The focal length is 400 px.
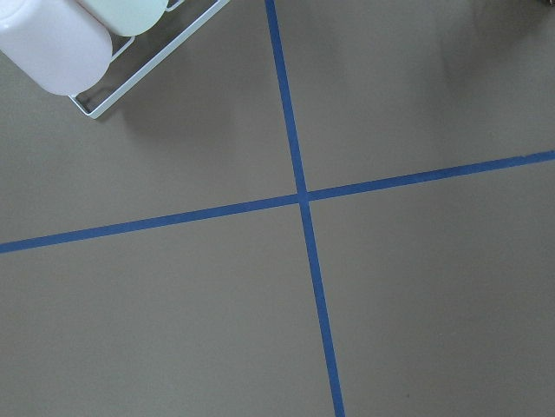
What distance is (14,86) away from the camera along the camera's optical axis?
43.2 centimetres

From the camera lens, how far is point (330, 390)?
0.416 metres

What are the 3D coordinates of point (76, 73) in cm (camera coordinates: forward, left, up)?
(32.7, 16.3, 11.1)

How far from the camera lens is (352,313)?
0.418m

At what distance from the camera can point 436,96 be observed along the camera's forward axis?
42.2cm

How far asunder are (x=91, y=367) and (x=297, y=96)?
35.6 centimetres

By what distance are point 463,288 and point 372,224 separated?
0.114 m

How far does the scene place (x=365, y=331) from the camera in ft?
1.368

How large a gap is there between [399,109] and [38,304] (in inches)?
16.97

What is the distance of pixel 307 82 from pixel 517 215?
25.8 cm

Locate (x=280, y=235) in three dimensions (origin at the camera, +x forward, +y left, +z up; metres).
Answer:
(0.421, -0.003, -0.026)

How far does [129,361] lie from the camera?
42.1 cm

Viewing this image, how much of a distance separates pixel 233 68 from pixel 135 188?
0.164m

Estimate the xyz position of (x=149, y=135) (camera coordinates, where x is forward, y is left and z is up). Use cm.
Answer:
(42.7, 13.6, 7.9)

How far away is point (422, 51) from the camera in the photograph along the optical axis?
1.391ft

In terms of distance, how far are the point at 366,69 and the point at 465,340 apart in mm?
300

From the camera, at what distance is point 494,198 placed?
0.418 m

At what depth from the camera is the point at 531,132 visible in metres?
0.419
